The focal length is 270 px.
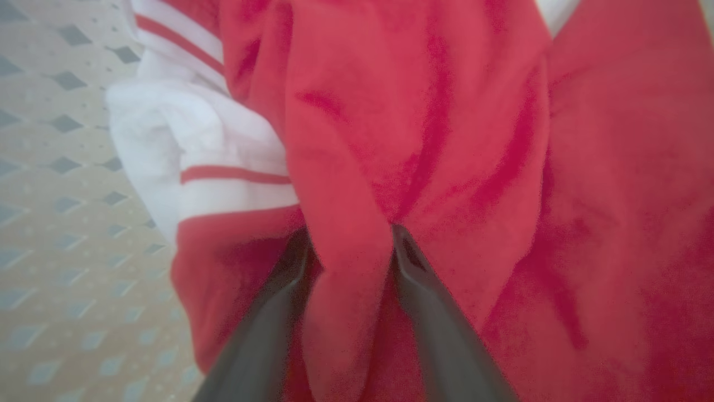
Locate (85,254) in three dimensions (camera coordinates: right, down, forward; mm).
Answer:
(-110, 17, 104)

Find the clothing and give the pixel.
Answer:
(446, 139)

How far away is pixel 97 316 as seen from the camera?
10.6 centimetres

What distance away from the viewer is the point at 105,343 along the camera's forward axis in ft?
0.345

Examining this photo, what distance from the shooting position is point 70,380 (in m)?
0.090

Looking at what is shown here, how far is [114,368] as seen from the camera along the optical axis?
0.341 feet

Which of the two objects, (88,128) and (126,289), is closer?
(88,128)

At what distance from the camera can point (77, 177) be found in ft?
0.317

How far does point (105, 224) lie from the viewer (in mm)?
111

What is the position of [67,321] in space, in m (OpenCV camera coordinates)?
(-0.110, 0.041, 0.095)

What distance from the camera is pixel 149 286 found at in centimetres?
12.8

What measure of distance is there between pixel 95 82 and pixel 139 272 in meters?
0.083

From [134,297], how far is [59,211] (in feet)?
0.161

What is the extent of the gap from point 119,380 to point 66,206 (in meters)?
0.072

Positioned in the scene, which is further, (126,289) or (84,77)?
(126,289)

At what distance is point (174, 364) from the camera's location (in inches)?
4.71

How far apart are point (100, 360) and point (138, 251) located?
0.155 ft
